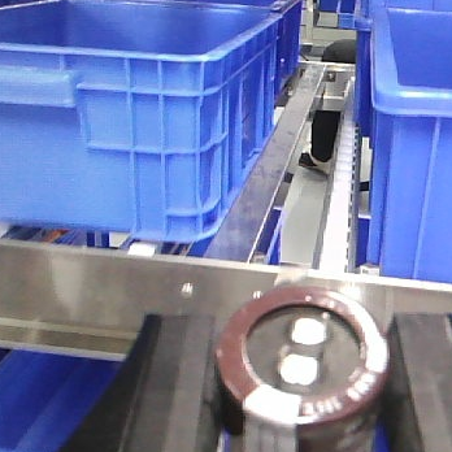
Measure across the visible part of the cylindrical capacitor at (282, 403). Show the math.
Physical size ≈ 2.2 cm
Edge pixels: (226, 403), (376, 403)
Size in pixels = 376 − 226 = 150 px
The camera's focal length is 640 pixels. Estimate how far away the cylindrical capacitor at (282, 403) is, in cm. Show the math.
Depth = focal length × physical size ÷ size in pixels = 640 × 2.2 ÷ 150 = 9.4 cm
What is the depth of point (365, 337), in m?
0.104
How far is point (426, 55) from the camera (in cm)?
86.3
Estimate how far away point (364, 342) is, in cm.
10.3
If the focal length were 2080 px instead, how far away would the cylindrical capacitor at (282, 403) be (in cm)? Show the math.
Depth = focal length × physical size ÷ size in pixels = 2080 × 2.2 ÷ 150 = 30.5 cm
